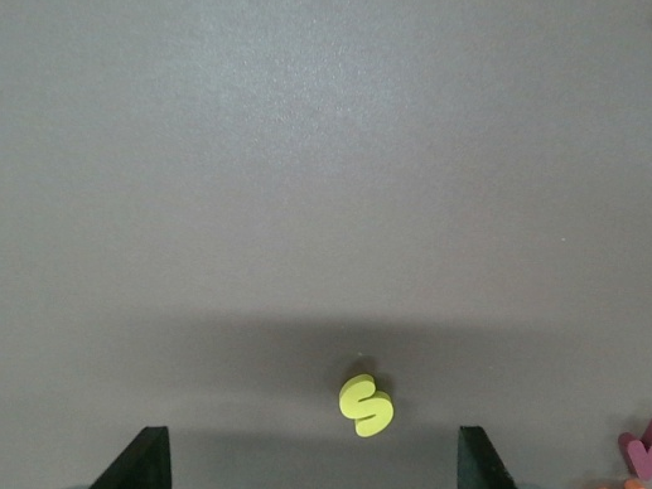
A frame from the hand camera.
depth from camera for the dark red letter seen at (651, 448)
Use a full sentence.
The picture puts the dark red letter seen at (651, 448) at a depth of 0.215 metres.

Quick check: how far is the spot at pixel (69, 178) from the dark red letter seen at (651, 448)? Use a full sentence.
From the spot at pixel (69, 178) to the dark red letter seen at (651, 448) it is 0.285 metres.

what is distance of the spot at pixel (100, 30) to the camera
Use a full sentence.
The estimated depth of the spot at pixel (100, 30) from the camera is 0.205 metres.

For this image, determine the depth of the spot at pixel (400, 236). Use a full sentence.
Seen from the camera, the spot at pixel (400, 236) lies at a depth of 0.213 metres.

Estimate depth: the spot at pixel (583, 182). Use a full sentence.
The spot at pixel (583, 182) lies at roughly 0.212 metres from the camera.

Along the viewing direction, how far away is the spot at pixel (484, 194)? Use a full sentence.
From where the picture was taken, the spot at pixel (484, 194) is about 0.212 metres away.

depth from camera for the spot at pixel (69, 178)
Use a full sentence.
The spot at pixel (69, 178) lies at roughly 0.210 metres from the camera.

